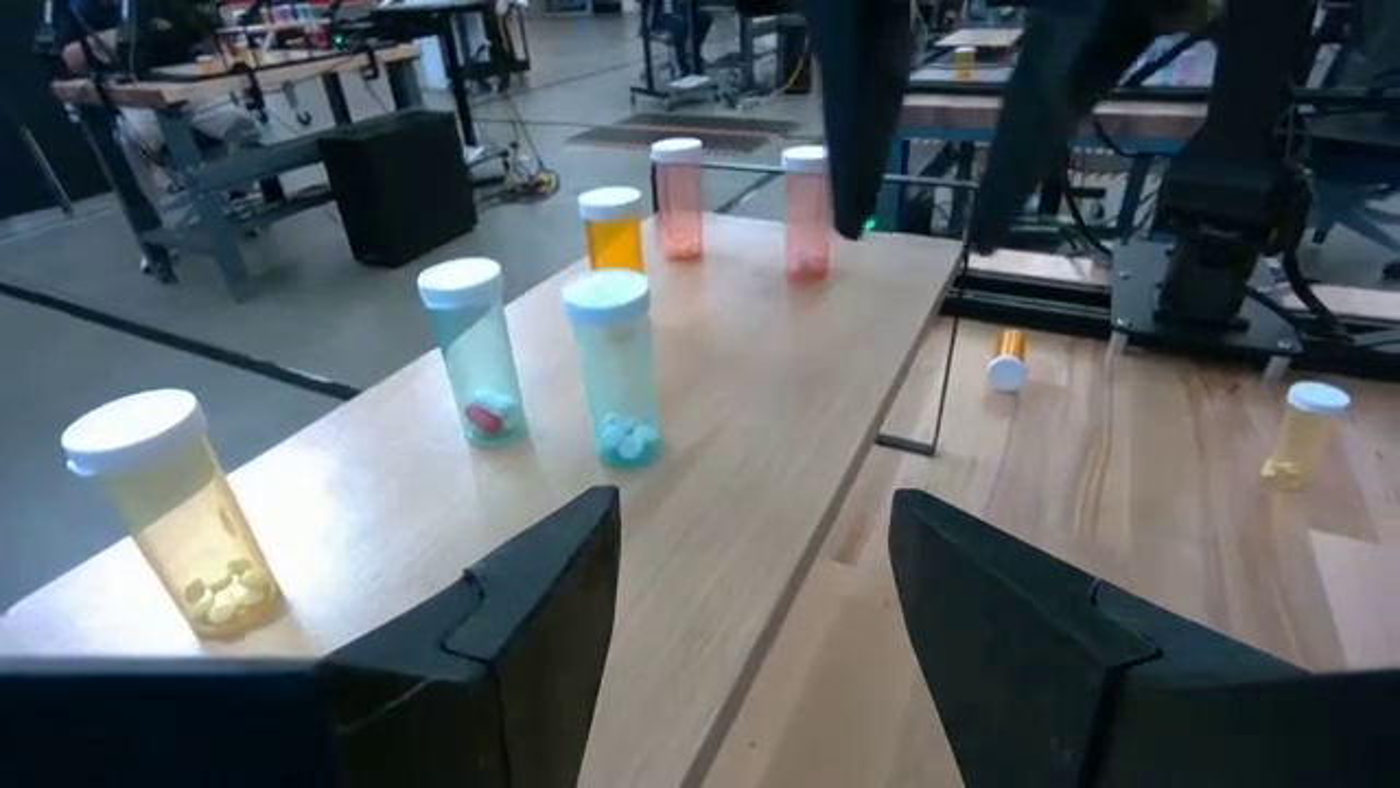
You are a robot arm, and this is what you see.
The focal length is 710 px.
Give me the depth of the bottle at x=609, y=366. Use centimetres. 22.2 cm
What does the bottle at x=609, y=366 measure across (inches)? 0.9 in
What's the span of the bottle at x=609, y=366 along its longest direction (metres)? 0.065 m
